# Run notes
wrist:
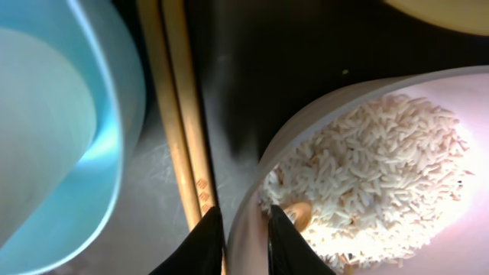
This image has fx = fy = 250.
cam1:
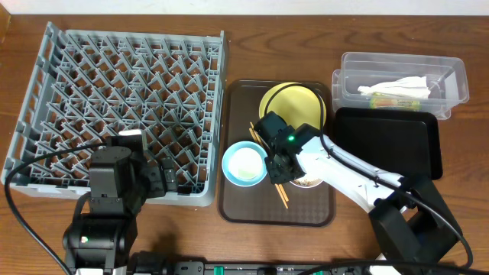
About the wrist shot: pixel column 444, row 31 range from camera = 0.096 m
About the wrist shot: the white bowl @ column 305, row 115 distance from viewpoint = 0.098 m
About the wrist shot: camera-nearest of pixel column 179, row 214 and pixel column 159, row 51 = pixel column 159, row 51
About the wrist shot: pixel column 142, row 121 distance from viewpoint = 0.108 m
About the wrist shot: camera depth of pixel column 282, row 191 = 0.105 m
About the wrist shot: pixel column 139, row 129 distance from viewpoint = 0.108 m
